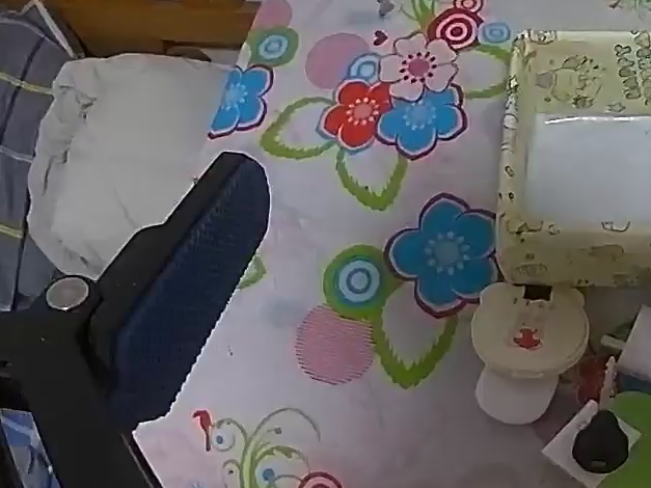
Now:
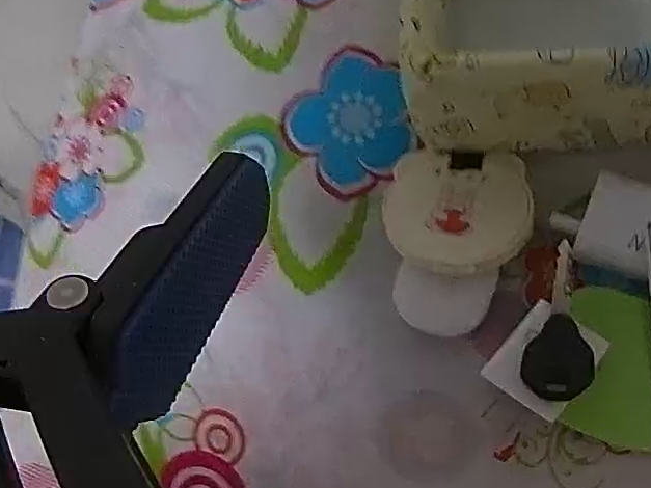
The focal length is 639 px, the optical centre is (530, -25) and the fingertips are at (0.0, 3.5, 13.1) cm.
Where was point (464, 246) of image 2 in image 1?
[534, 358]
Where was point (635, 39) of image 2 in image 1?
out of view
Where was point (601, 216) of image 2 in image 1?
[641, 339]
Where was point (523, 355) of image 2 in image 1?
[575, 440]
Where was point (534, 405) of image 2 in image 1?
[580, 476]
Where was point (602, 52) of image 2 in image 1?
[650, 226]
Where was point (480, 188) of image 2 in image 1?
[548, 314]
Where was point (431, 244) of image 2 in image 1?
[508, 355]
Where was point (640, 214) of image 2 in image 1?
out of view
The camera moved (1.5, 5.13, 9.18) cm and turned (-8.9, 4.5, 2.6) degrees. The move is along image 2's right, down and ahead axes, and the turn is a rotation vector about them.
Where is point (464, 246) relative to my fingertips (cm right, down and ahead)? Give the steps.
Match in image 1: (534, 358)
Lens distortion: too large to triangulate
Depth by eye ~ 27.6 cm
Right of the camera ~ -3.0 cm
Down from the camera ~ 12.5 cm
From the fingertips = (right, down, depth) - fingertips = (-3.0, 12.5, 27.6) - (0.0, 3.5, 13.1) = (-3.0, 9.0, 14.5) cm
Between the fingers? no
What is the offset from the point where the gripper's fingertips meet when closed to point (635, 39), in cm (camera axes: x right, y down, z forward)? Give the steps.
Match in image 1: out of view, so can't triangulate
Depth by eye ~ 38.2 cm
Right of the camera = (x - centre x) * depth / focal length = (635 - 530) * 38.2 / 639 = 6.3 cm
Down from the camera = (y - centre y) * depth / focal length = (39 - (-25)) * 38.2 / 639 = 3.8 cm
From the fingertips = (right, down, depth) - fingertips = (6.3, 3.8, 38.2) - (0.0, 3.5, 13.1) = (6.3, 0.3, 25.1) cm
Between the fingers? no
